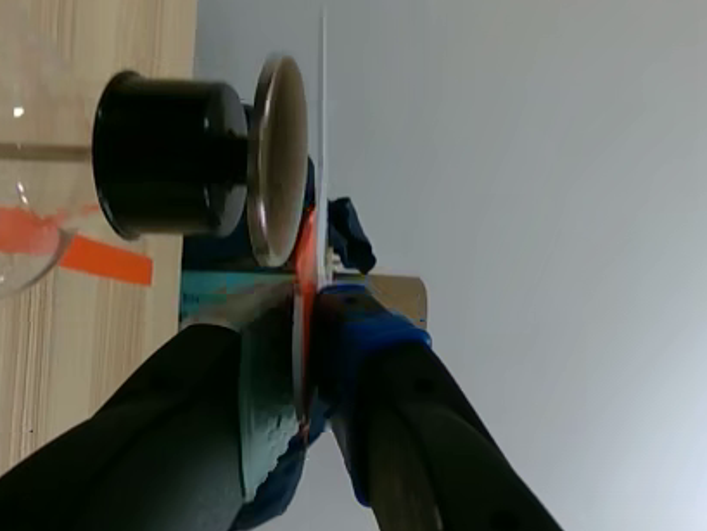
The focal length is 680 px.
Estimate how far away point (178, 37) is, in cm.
52.6
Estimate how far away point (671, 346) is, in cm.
126.9
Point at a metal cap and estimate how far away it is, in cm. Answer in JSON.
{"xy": [273, 158], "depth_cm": 15.0}
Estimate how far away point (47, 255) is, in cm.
34.6
